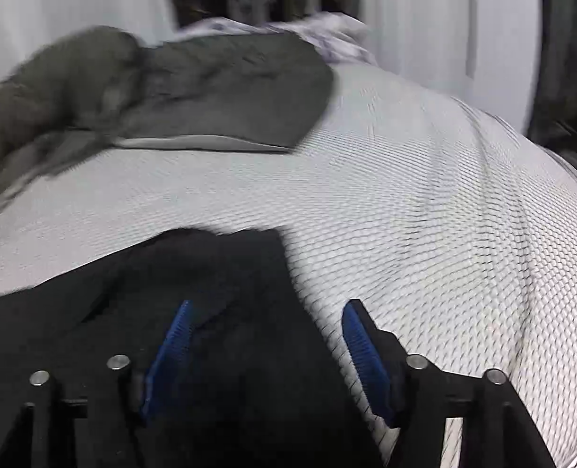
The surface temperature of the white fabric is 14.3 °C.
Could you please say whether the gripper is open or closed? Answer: Open
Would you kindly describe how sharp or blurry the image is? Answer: The image is rather soft, with visible blur on the fabrics and the background.
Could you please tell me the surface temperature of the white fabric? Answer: The surface temperature of the white fabric is 14.3 °C.
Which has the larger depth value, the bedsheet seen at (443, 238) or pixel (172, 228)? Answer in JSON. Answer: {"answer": "pixel (172, 228)"}
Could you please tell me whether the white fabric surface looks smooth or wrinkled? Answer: Wrinkled, with many ripples
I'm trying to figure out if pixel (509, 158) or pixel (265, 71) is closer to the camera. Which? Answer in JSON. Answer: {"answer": "pixel (509, 158)"}
